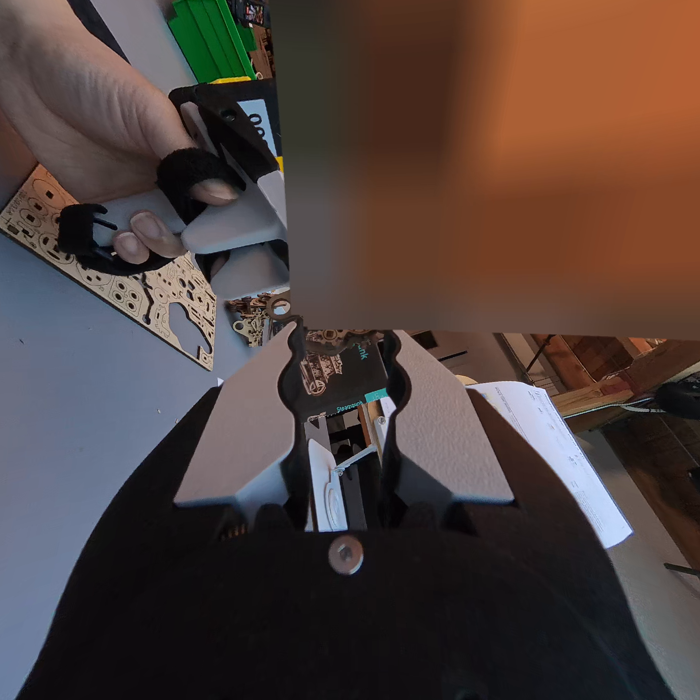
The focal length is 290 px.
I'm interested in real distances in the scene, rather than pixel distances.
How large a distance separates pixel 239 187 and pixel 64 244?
99mm

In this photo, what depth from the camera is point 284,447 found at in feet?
0.24

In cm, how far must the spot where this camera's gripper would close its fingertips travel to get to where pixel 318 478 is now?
42.9

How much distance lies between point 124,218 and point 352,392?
0.34m

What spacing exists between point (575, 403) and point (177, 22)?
10.660ft

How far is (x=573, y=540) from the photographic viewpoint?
0.06 m

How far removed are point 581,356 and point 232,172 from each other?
192.50 inches

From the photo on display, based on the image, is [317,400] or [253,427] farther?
[317,400]

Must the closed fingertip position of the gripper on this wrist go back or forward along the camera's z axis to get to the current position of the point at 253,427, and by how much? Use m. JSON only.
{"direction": "back", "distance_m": 0.074}

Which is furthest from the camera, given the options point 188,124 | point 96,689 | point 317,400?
point 317,400

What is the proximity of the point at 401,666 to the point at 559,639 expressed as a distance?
2.3 centimetres

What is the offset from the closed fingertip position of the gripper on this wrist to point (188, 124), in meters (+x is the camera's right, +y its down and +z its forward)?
(-0.089, -0.114, 0.012)

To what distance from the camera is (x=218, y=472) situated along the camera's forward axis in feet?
0.22

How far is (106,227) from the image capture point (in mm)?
161

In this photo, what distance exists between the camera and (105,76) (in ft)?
0.45

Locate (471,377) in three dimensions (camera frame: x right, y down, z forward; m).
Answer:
(2.011, 0.448, 4.844)

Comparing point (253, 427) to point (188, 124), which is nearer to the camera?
point (253, 427)

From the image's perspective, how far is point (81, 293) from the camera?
19.2 centimetres

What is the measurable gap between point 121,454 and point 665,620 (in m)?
4.64

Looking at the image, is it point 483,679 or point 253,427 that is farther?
point 253,427

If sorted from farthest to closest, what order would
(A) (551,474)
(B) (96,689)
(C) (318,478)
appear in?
(C) (318,478) → (A) (551,474) → (B) (96,689)

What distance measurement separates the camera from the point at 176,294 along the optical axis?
0.29m

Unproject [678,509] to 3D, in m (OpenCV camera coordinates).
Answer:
(3.376, 1.635, 3.017)

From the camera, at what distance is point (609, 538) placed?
43.8 cm

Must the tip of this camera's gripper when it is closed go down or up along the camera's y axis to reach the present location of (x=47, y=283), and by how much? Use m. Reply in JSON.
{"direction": "up", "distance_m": 0.026}

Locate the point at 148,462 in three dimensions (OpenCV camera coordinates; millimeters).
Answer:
(-48, 27, 70)

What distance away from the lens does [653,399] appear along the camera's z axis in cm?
250.7
